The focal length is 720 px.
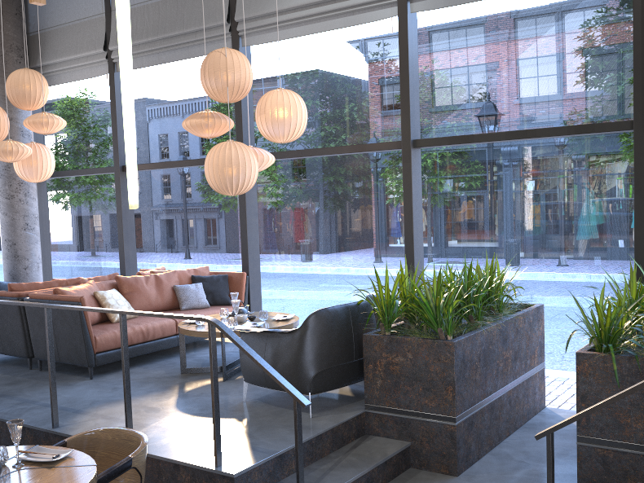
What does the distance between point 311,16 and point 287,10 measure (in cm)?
30

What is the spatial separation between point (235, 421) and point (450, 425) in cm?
145

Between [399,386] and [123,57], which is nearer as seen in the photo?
[123,57]

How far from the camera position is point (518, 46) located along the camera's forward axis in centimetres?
2347

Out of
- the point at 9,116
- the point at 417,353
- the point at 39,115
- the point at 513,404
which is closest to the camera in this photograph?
the point at 417,353

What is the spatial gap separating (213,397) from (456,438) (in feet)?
5.52

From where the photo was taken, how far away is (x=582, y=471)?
424 cm

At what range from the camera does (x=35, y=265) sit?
994 centimetres

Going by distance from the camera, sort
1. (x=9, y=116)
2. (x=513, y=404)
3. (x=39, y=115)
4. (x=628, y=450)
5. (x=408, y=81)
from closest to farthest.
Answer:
1. (x=628, y=450)
2. (x=513, y=404)
3. (x=408, y=81)
4. (x=39, y=115)
5. (x=9, y=116)

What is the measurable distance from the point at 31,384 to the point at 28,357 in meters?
0.61

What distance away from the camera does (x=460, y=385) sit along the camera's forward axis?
475cm

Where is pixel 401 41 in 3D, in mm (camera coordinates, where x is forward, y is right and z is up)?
(6775, 743, 1863)

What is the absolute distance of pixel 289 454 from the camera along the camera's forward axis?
438 cm

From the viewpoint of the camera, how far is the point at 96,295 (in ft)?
22.6

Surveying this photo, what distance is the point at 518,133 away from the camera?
6.24 meters

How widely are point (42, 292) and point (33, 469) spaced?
349cm

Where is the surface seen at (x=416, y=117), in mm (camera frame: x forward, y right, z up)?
(6870, 894, 1174)

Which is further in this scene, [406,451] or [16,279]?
[16,279]

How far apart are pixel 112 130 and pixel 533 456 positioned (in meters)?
6.53

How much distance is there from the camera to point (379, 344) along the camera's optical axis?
4.99m

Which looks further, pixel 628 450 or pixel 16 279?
pixel 16 279

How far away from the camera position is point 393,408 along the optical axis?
496 centimetres

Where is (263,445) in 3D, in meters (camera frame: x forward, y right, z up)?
(4.42, -0.36, -1.25)
